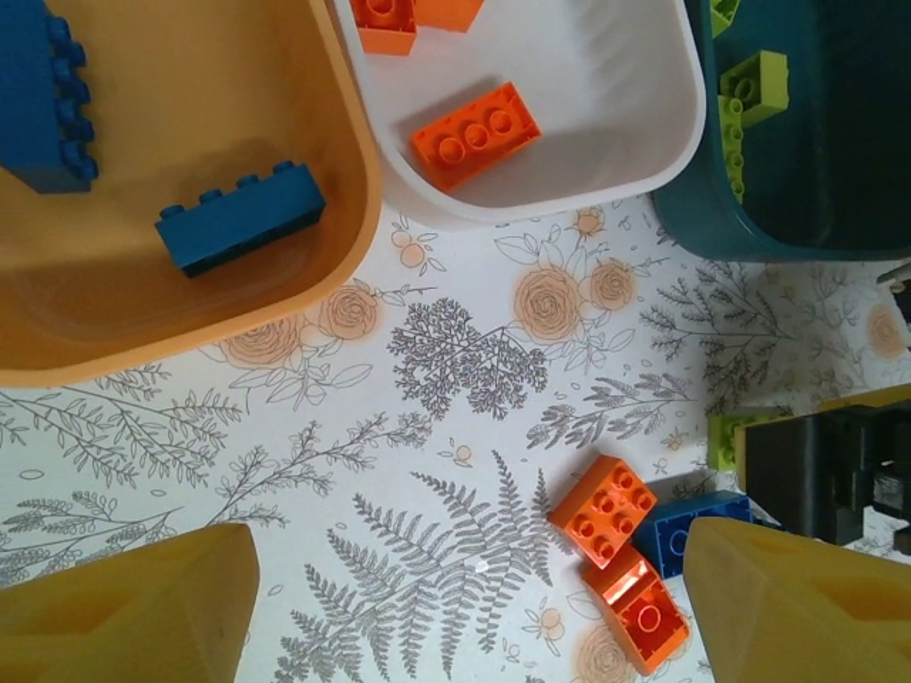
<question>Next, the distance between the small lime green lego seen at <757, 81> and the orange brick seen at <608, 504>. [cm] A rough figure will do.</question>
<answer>It comes to 26cm.</answer>
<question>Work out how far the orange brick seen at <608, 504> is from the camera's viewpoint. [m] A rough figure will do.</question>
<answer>Approximately 0.28m.</answer>
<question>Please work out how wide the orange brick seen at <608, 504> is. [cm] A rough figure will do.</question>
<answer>Best guess: 5cm.</answer>
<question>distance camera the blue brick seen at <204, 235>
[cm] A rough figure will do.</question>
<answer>22cm from the camera.</answer>
